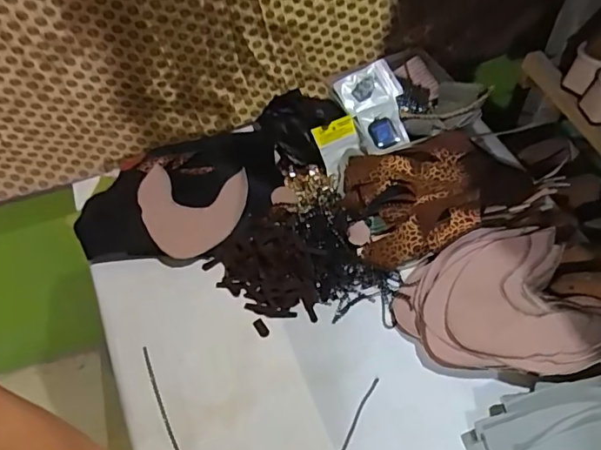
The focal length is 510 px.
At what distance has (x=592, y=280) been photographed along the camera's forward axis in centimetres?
66.2

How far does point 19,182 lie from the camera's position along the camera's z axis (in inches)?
37.89

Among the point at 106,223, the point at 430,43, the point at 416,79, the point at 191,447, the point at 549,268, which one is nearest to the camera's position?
the point at 191,447

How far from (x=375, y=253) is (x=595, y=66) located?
16.34 inches

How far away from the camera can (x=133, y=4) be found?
77.9cm

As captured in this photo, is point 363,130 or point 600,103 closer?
point 600,103

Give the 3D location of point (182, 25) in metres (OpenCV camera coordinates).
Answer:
(-0.191, -0.321, 0.833)

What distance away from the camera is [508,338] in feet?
2.04

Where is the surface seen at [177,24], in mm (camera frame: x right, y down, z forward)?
(-197, -321, 830)

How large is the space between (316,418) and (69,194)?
695mm

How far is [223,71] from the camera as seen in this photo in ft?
3.03

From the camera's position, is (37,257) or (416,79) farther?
(37,257)

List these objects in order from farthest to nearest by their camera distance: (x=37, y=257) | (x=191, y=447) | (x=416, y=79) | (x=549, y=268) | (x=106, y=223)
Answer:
(x=37, y=257)
(x=416, y=79)
(x=106, y=223)
(x=549, y=268)
(x=191, y=447)

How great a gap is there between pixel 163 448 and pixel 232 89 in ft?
2.04

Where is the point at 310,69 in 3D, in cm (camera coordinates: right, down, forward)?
(2.0, -29.7, 97.6)

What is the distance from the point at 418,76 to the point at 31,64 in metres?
0.63

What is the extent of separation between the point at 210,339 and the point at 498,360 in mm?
373

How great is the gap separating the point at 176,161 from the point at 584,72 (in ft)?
2.10

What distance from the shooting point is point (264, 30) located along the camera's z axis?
34.68 inches

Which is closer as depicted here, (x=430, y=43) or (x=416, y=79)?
(x=416, y=79)

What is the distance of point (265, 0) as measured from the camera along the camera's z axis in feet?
2.75

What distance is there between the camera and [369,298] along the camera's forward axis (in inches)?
28.30

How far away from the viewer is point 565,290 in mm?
667
